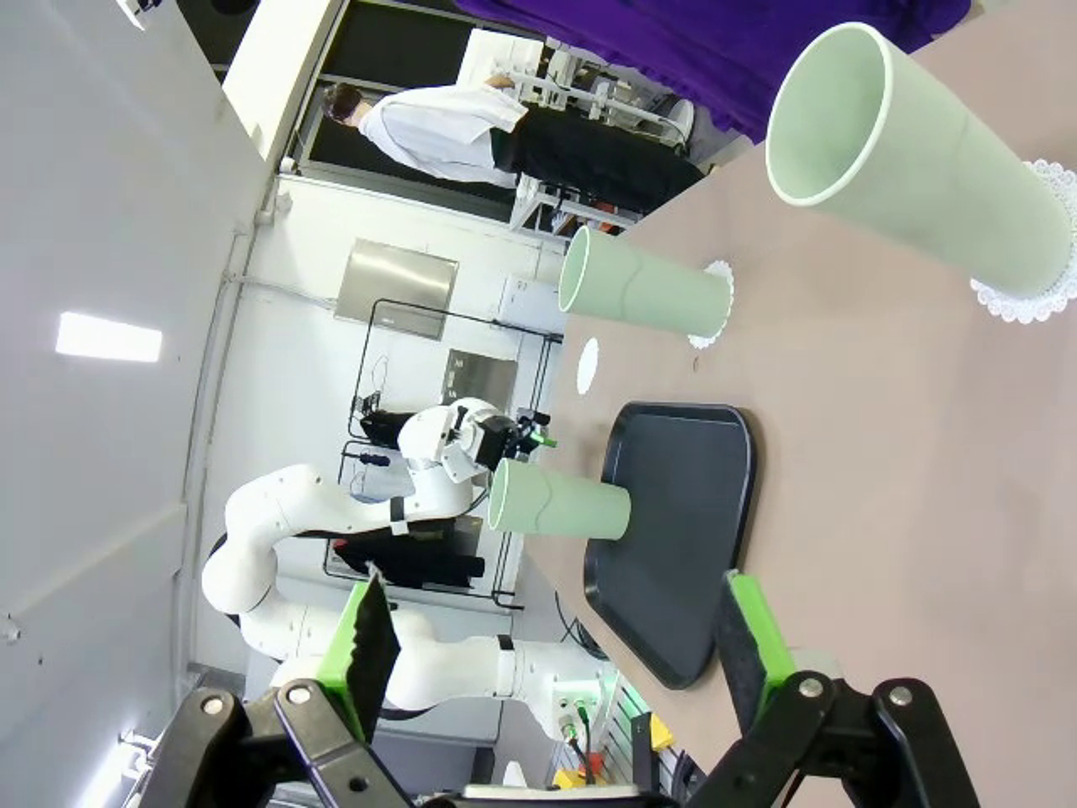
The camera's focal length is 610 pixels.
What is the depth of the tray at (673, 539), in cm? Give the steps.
Physical size ≈ 26.5 cm
Edges: (641, 660), (693, 406)
Size in the image = √((693 - 641)² + (660 - 406)²) = 259 px
Distance = focal length · physical size / size in the image = 610 · 26.5 / 259 = 62.4 cm
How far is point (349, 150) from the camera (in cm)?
427.3
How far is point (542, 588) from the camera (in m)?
3.84
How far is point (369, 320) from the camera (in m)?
4.19
